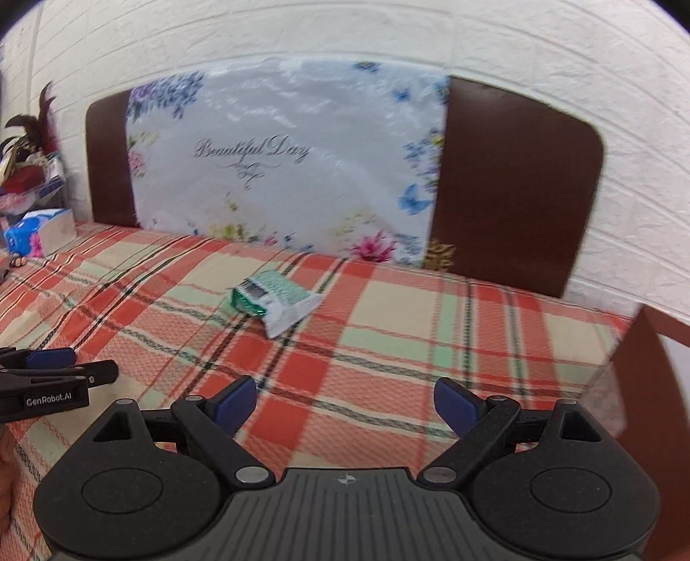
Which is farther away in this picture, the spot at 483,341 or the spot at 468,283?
spot at 468,283
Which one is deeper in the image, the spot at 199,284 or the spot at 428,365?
spot at 199,284
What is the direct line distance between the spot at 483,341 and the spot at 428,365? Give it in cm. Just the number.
6.5
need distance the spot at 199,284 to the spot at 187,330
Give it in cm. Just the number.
7.3
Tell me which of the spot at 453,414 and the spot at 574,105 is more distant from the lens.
spot at 574,105
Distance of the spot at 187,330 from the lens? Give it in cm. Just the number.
25.1
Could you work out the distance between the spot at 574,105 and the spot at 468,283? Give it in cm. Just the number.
26.6
